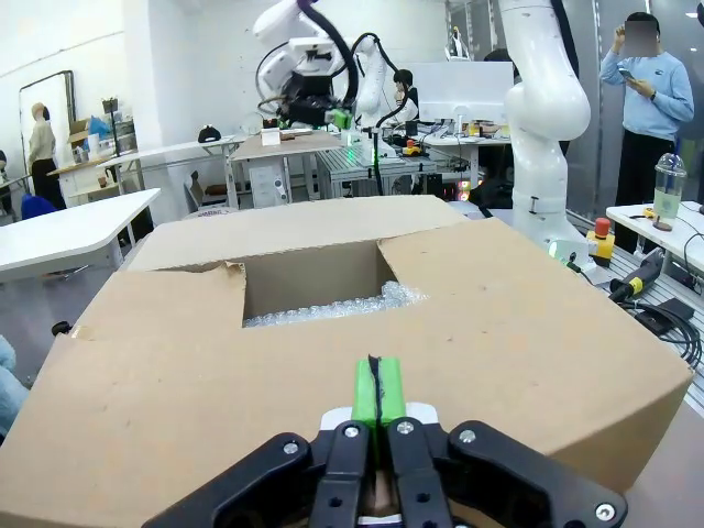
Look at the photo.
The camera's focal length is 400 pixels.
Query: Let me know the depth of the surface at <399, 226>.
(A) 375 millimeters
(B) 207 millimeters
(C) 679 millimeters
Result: A
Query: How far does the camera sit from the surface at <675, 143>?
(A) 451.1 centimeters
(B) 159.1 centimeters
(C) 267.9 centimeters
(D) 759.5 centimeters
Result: B
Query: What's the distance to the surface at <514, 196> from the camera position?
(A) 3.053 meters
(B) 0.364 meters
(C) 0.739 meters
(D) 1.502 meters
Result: C
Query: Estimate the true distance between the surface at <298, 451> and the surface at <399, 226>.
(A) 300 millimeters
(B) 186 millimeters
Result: A
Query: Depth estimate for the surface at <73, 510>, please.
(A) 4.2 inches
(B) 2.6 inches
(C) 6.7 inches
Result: A
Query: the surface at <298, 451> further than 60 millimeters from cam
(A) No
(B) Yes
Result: B
